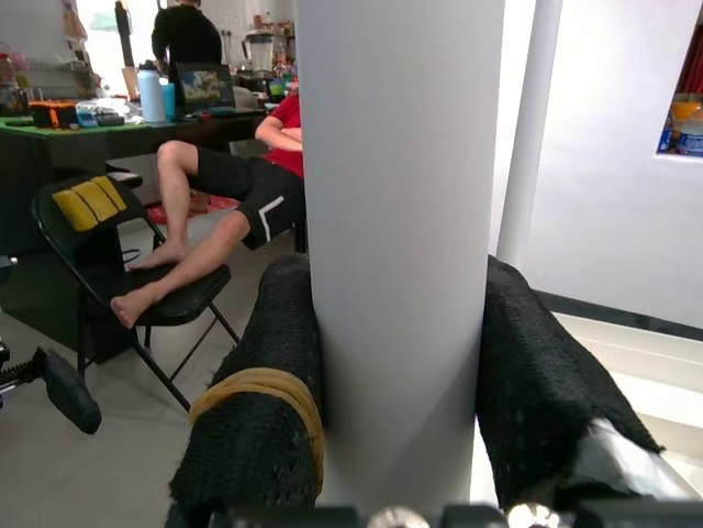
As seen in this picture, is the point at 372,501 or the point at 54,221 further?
the point at 54,221

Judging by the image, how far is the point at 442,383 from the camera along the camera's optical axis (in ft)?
0.233

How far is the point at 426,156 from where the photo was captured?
6.0cm

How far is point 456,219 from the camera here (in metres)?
0.064

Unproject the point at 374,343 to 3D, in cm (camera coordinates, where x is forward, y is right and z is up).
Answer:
(6.8, 0.4, -1.3)

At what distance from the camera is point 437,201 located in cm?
6.2

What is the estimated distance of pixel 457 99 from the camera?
0.199 feet

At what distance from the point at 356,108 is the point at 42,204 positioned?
123.7cm

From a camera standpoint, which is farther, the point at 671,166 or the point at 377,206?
the point at 671,166

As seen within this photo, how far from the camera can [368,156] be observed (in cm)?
6.1

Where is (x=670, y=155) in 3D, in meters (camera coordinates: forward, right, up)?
(1.024, 0.743, 0.237)

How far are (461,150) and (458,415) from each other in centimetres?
4.4

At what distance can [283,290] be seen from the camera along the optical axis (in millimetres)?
81

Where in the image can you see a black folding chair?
(99, 252)

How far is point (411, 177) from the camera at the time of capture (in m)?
0.060

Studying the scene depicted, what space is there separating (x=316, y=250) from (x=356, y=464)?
3.8 centimetres

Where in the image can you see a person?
(221, 187)

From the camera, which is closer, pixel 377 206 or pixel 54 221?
pixel 377 206
